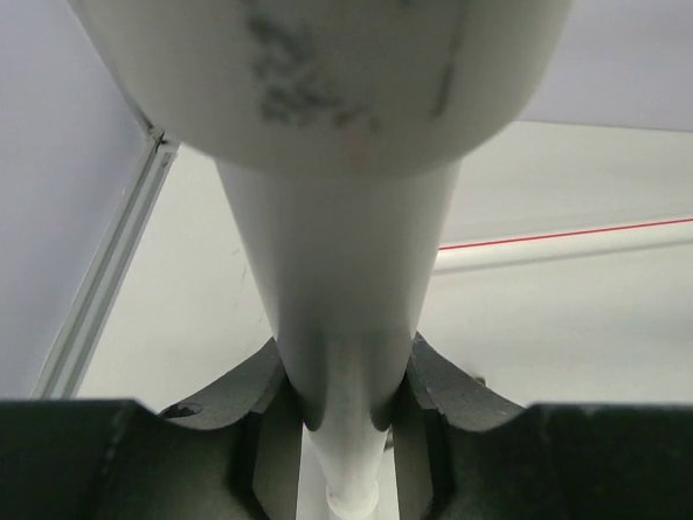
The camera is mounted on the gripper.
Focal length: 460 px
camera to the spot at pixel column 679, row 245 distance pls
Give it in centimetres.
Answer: The camera is 42.5cm from the spot at pixel column 679, row 245.
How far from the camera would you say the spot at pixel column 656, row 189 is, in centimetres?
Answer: Estimated at 46.0cm.
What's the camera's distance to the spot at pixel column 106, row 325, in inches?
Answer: Roughly 16.6in from the viewpoint.
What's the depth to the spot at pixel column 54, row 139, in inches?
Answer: Looks like 17.2in.
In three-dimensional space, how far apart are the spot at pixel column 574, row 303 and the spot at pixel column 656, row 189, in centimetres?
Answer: 16.9cm
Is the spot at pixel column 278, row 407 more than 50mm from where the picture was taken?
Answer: yes
